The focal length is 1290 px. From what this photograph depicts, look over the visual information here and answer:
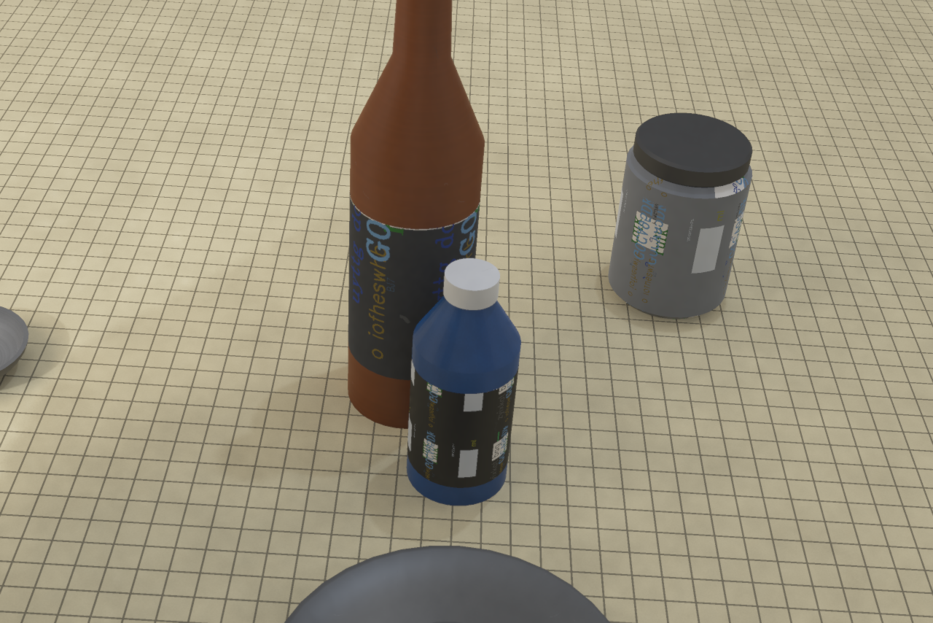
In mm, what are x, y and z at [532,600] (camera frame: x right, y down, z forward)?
(35, 154, 691)

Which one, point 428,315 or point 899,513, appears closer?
point 428,315

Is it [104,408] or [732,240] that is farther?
[732,240]

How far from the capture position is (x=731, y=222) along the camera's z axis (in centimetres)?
87.8

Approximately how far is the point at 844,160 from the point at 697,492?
0.454 m

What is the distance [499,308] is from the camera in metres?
0.710

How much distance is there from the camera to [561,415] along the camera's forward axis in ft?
2.729

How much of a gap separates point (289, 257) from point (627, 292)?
248mm

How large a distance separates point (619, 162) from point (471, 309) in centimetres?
43.9

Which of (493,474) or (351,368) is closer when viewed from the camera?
(493,474)

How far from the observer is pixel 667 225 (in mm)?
871

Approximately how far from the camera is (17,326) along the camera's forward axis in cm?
84.2

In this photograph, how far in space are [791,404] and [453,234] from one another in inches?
10.80

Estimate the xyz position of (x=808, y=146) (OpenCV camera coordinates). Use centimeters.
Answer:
(30.1, -14.4, 113.7)

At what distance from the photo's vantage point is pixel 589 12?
52.58 inches

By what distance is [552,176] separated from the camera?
1069 millimetres

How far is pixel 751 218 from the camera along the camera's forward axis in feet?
3.401

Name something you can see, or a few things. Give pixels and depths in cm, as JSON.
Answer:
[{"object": "jar", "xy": [680, 214], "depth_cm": 86.3}]
